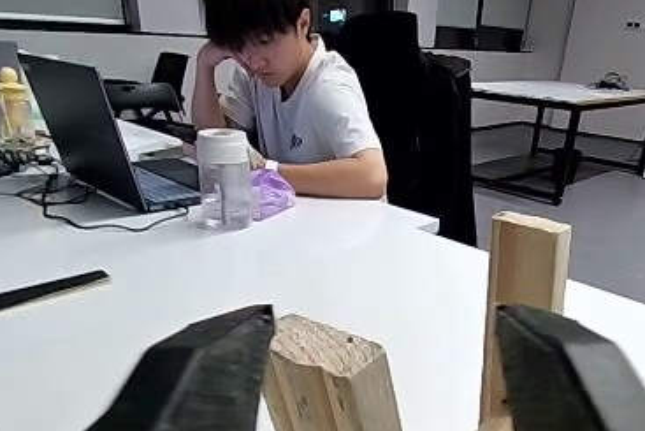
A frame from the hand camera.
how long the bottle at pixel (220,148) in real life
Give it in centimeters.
Best guess, 15.3cm.

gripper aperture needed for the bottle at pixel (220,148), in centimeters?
I'd estimate 7.4cm.

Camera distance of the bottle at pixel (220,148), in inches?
31.9in, roughly.

